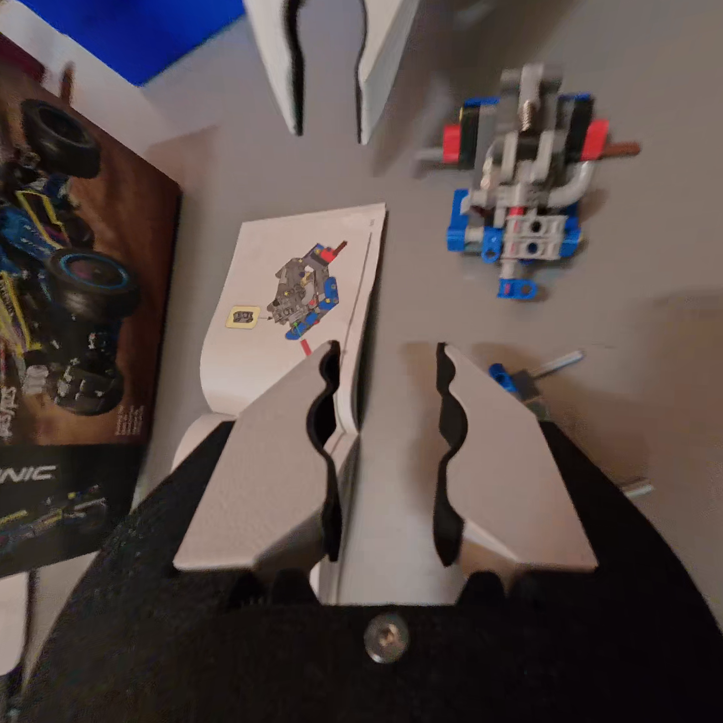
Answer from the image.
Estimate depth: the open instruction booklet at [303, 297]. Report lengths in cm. 22.0 centimetres
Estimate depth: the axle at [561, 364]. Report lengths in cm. 15.6 centimetres
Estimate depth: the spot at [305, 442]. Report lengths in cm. 8.8 centimetres
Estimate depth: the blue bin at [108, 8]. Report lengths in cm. 29.0 centimetres
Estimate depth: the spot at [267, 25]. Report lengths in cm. 15.2 centimetres
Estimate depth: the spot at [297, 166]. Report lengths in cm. 25.4 centimetres
